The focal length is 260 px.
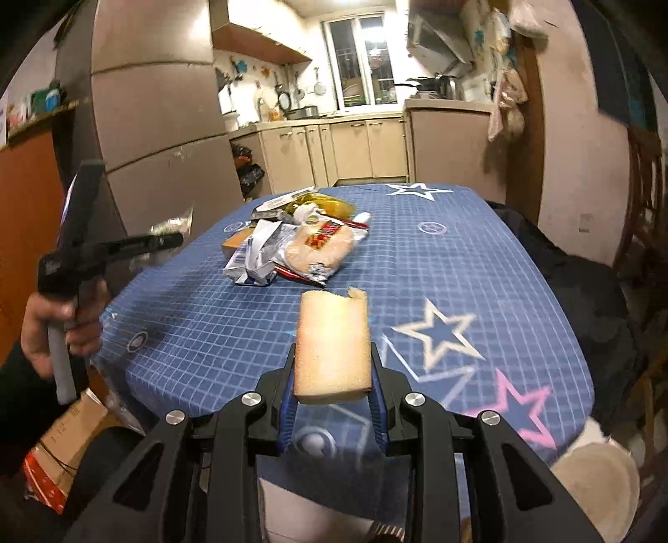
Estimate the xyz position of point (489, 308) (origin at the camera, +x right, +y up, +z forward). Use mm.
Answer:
(146, -22, 209)

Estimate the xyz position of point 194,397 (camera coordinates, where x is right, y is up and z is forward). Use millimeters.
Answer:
(-116, -94, 176)

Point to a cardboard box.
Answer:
(63, 451)

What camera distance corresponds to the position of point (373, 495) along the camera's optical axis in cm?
10.9

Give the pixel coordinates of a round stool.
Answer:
[597, 485]

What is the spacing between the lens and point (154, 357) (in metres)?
0.219

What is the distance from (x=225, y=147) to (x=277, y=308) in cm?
95.9

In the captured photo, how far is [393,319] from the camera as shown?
22.1 cm

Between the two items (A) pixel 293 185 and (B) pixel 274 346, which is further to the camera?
(A) pixel 293 185

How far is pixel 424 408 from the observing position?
0.072 metres

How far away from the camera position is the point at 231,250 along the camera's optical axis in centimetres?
36.3

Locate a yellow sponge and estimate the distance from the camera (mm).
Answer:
[334, 341], 106 mm

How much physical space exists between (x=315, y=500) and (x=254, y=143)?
156.3 cm

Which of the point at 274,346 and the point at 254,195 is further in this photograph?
the point at 254,195

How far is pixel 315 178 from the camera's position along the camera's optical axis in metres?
2.100

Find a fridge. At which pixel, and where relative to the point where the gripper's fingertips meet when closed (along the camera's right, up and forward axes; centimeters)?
(159, 125), offset (-57.0, 55.3, 44.0)

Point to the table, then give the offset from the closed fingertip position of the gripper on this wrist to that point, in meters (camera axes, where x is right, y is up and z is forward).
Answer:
(459,272), offset (0.140, 0.050, 0.134)

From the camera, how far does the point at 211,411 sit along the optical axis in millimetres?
165

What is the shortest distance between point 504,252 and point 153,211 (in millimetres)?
885

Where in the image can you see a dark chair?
(564, 259)

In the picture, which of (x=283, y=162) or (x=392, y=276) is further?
(x=283, y=162)

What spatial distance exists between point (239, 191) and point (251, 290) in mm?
916

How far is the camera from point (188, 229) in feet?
0.883
